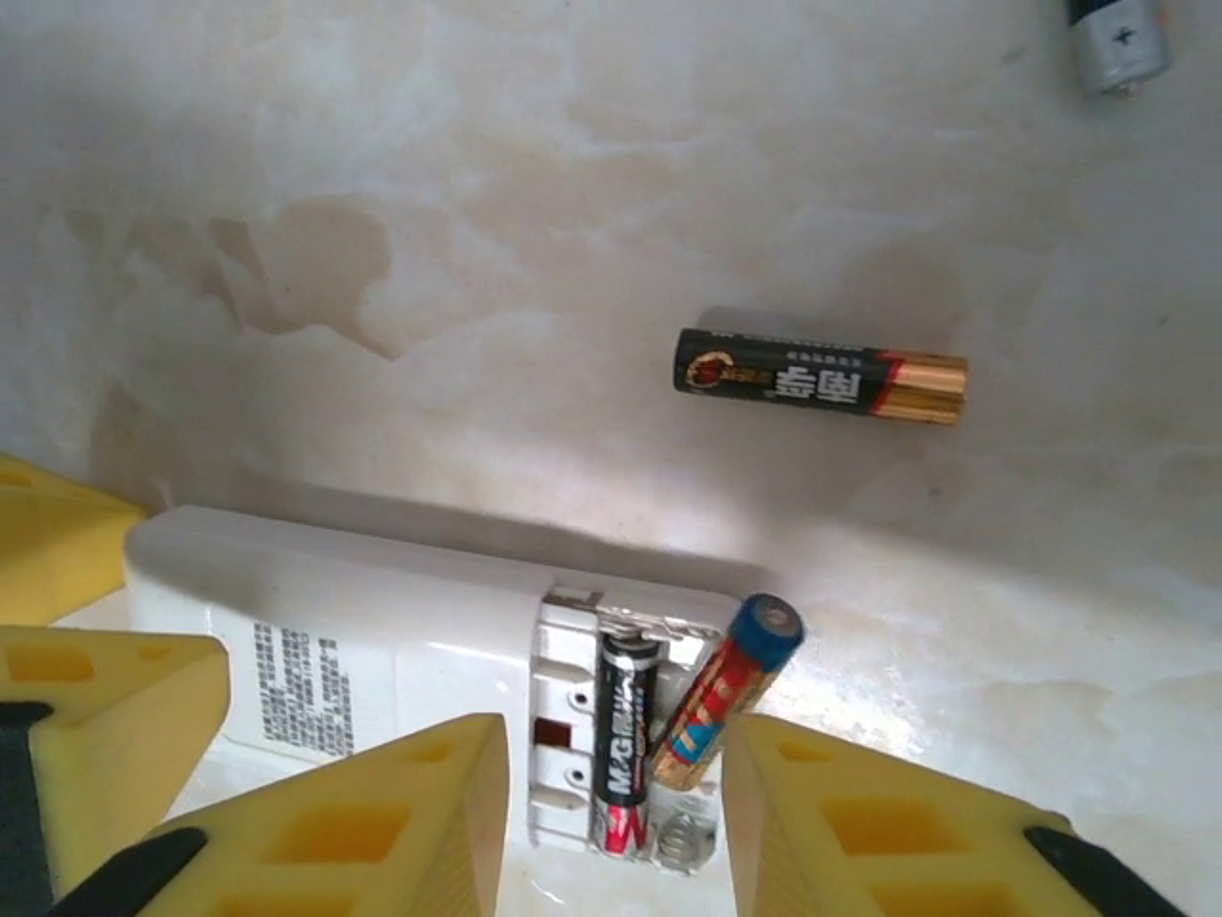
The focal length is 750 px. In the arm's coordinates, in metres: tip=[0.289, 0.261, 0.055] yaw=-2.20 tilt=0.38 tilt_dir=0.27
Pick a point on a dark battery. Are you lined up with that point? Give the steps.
Dark battery: pixel (631, 660)
Where the gripper would land: (677, 635)
Gap right in the picture ≈ -0.008 m
Gap up in the picture ≈ -0.004 m
Picture right, in the arm's axes = (cos(yaw), sin(yaw)) = (cos(-2.20), sin(-2.20)) = (-0.589, -0.808)
Picture up, in the arm's axes = (-sin(yaw), cos(yaw)) = (0.808, -0.589)
Move = gap right * picture right + gap up * picture up = -0.008 * (-0.589, -0.808) + (-0.004) * (0.808, -0.589) = (0.001, 0.009) m
New position = tip + move = (0.289, 0.261) + (0.001, 0.009) = (0.290, 0.270) m
Distance to move = sqrt(0.001^2 + 0.009^2) = 0.009 m
Lined up (within 0.02 m)? 0.009 < 0.02, so yes
